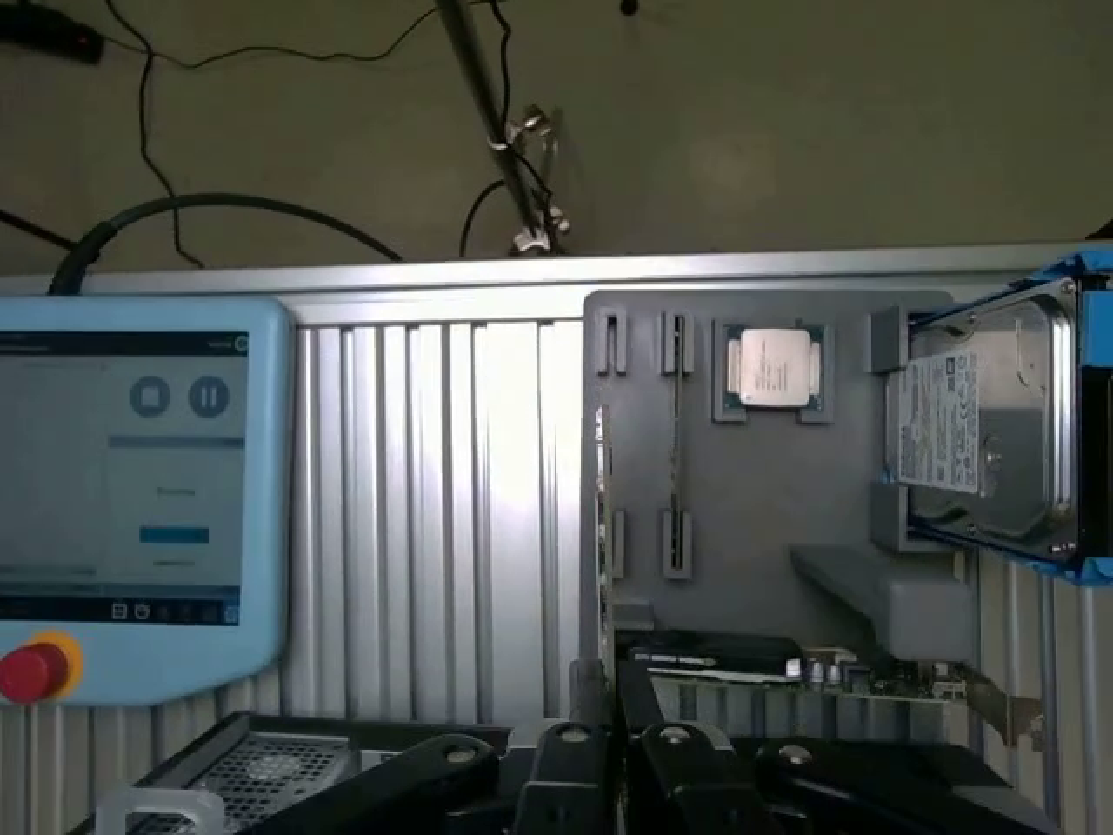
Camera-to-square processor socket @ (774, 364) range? 0.372 m.
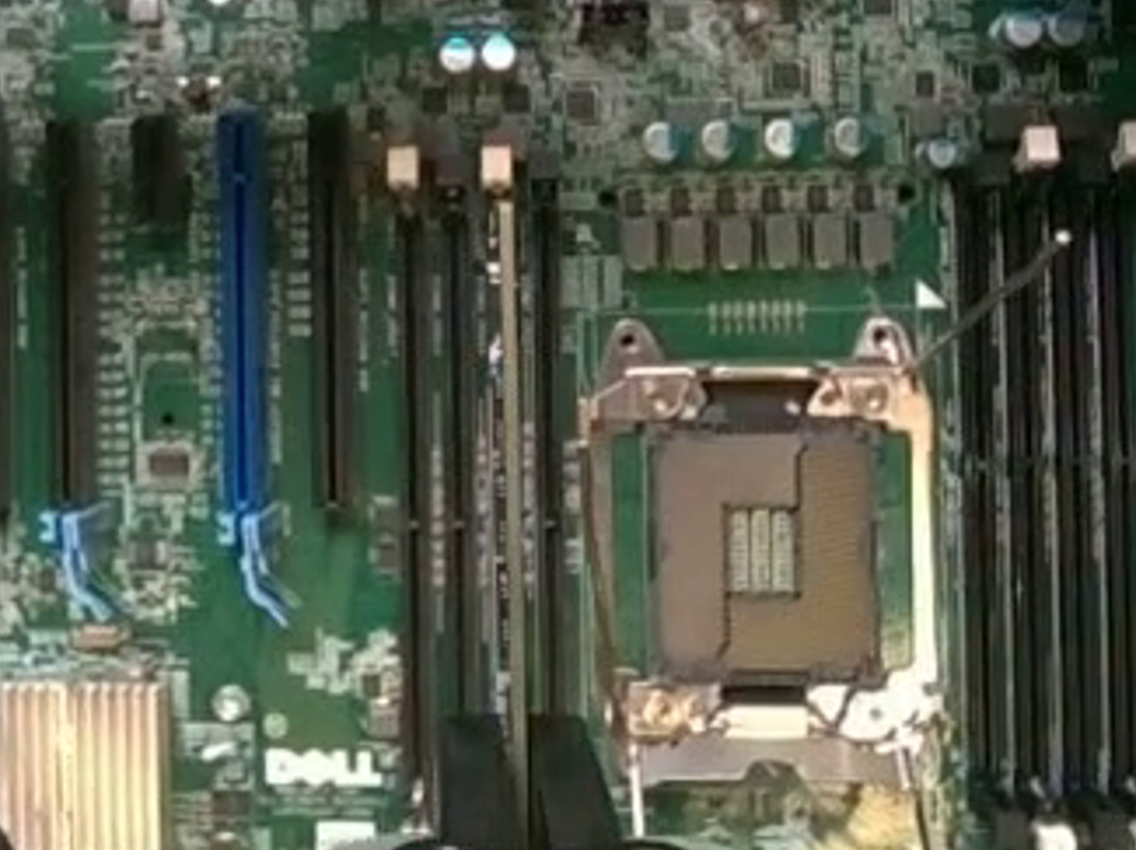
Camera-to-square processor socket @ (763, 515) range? 0.308 m.
